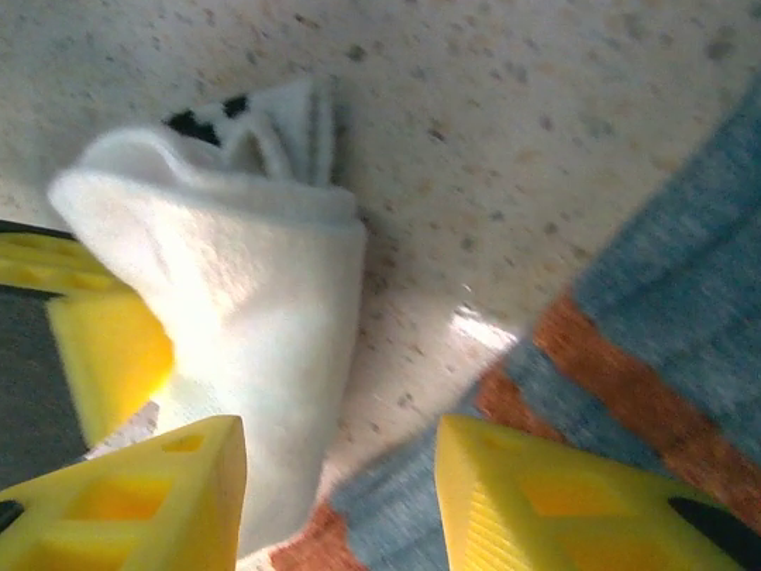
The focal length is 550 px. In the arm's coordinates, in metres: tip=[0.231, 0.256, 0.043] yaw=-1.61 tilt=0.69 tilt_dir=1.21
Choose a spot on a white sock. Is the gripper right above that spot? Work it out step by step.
White sock: pixel (245, 303)
Spot straight below the gripper: (438, 365)
Offset right in the picture ≈ -0.025 m
Offset up in the picture ≈ 0.018 m
Picture right, in the arm's axes = (cos(yaw), sin(yaw)) = (cos(-1.61), sin(-1.61)) = (-0.039, -0.999)
Picture up, in the arm's axes = (-sin(yaw), cos(yaw)) = (0.999, -0.039)
Move = offset right × picture right + offset up × picture up = -0.025 × (-0.039, -0.999) + 0.018 × (0.999, -0.039) = (0.019, 0.024) m
Target = tip + move = (0.231, 0.256) + (0.019, 0.024) = (0.250, 0.280) m
Length of the move = √(0.019² + 0.024²) = 0.031 m
Lined up (within 0.02 m)? 0.031 ≥ 0.02, so no
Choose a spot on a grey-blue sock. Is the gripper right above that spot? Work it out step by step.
Grey-blue sock: pixel (681, 332)
Spot straight below the gripper: (438, 365)
Offset right in the picture ≈ 0.043 m
Offset up in the picture ≈ 0.021 m
Picture right, in the arm's axes = (cos(yaw), sin(yaw)) = (cos(-1.61), sin(-1.61)) = (-0.039, -0.999)
Picture up, in the arm's axes = (-sin(yaw), cos(yaw)) = (0.999, -0.039)
Move = offset right × picture right + offset up × picture up = 0.043 × (-0.039, -0.999) + 0.021 × (0.999, -0.039) = (0.019, -0.044) m
Target = tip + move = (0.231, 0.256) + (0.019, -0.044) = (0.250, 0.212) m
Length of the move = √(0.019² + (-0.044)²) = 0.048 m
Lined up (within 0.02 m)? 0.048 ≥ 0.02, so no
